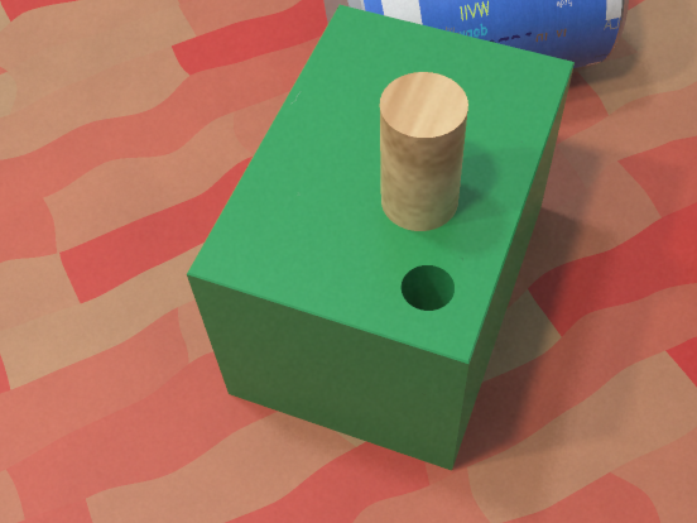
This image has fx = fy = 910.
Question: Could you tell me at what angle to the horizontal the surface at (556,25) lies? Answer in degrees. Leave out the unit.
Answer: 74

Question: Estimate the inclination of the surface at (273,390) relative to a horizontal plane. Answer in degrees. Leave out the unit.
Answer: 90

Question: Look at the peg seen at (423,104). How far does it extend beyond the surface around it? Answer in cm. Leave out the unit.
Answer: 4.0

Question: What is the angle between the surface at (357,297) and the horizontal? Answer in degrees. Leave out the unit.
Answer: 0

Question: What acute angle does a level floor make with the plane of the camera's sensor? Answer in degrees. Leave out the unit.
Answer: 33

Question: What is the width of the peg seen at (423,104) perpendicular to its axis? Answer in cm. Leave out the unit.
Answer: 2.3

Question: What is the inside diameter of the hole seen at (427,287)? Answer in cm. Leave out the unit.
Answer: 1.5

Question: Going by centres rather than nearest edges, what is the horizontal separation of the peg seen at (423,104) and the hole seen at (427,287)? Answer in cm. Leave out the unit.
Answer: 3.0

